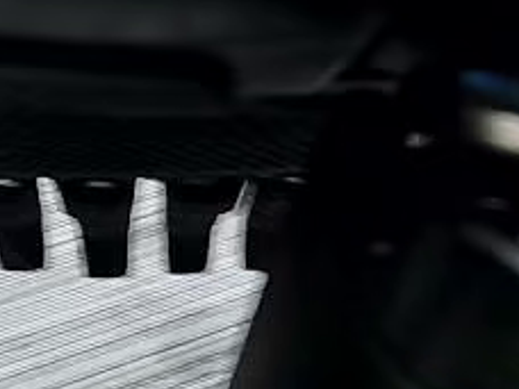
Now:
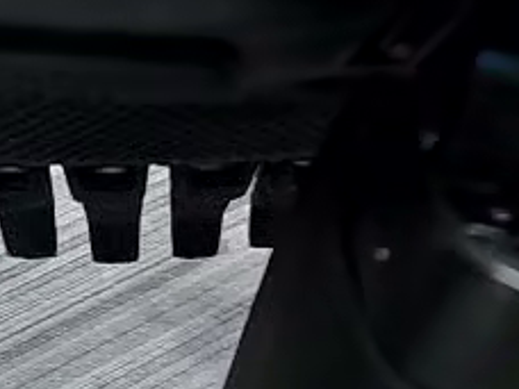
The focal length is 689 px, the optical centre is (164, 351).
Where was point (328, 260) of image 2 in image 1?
on the gripper
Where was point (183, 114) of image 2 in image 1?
on the gripper
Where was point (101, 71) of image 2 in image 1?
on the gripper
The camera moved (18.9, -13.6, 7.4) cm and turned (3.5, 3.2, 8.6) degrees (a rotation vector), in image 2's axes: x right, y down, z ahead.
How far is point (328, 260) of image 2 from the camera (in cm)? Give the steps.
In image 1: it moves with the camera, so can't triangulate
Estimated depth ≈ 5.4 cm
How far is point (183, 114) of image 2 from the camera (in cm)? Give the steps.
In image 1: it moves with the camera, so can't triangulate
Estimated depth ≈ 6.9 cm
